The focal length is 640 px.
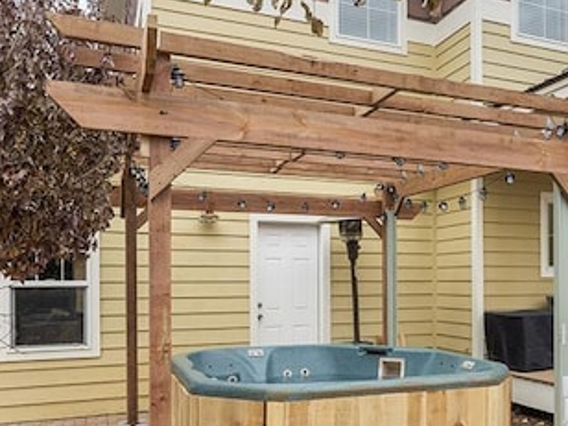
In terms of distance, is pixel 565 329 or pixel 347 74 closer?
pixel 347 74

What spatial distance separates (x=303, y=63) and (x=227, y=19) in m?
4.14

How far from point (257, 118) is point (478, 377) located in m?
1.80

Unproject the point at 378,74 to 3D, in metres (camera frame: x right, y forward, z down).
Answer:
(0.46, 3.12, -0.65)

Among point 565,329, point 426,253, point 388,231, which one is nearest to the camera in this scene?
point 565,329

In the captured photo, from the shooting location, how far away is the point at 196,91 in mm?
3160

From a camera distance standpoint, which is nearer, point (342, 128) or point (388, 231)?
point (342, 128)

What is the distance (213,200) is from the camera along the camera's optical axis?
573 cm

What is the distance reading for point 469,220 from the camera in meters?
6.42

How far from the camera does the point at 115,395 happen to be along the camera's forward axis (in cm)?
648

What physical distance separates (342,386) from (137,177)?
2.56 m

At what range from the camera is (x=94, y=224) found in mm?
3788

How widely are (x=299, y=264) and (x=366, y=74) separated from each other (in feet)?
13.4

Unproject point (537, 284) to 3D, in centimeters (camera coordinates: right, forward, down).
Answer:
(276, 664, 77)

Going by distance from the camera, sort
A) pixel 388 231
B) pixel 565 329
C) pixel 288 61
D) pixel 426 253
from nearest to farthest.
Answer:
1. pixel 288 61
2. pixel 565 329
3. pixel 388 231
4. pixel 426 253

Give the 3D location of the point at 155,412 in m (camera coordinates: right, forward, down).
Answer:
(-0.54, 2.82, 0.86)

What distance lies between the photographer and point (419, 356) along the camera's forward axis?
4.95m

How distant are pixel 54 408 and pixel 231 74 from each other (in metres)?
4.44

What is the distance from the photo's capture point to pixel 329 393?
10.3ft

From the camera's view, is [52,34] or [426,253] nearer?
[52,34]

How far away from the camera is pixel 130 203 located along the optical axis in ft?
16.7

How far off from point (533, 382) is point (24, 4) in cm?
479

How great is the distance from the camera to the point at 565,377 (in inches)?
182
